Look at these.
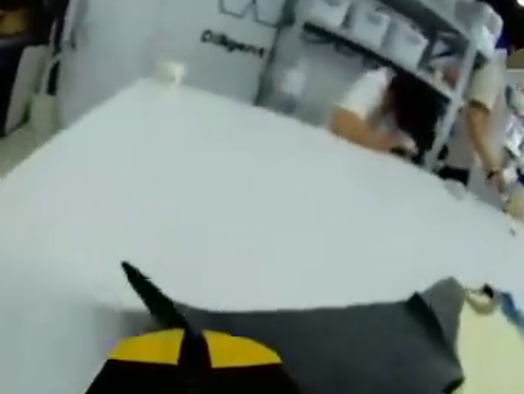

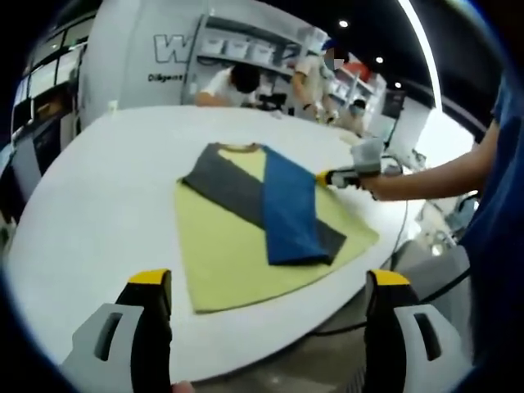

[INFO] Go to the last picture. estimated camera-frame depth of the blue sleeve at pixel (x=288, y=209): 12.9 in
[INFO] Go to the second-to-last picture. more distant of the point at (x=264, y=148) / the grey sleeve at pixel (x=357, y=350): The point at (x=264, y=148)
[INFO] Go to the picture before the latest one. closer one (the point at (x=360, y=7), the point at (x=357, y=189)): The point at (x=357, y=189)
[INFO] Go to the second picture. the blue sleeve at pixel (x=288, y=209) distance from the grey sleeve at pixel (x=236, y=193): 4.0 in
